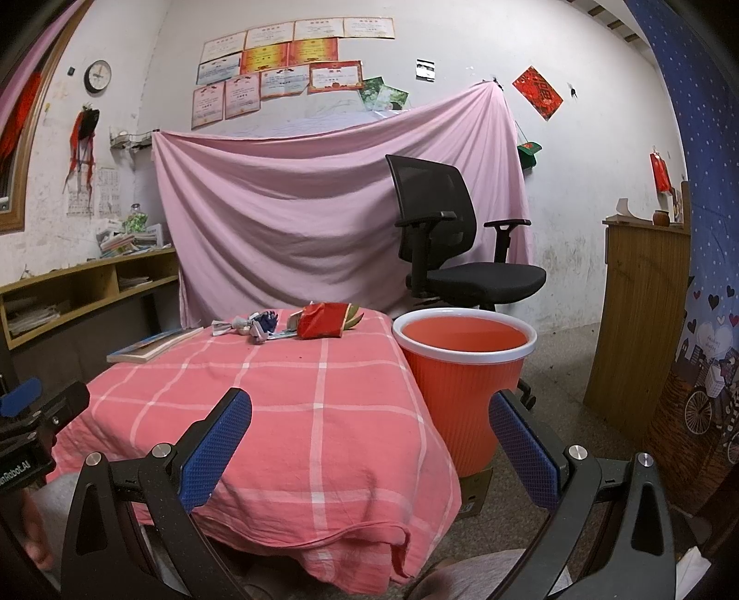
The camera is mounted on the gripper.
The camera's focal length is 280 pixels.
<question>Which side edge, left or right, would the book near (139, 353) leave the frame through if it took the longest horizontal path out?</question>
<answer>right</answer>
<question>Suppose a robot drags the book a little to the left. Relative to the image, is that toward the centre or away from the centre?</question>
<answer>away from the centre</answer>
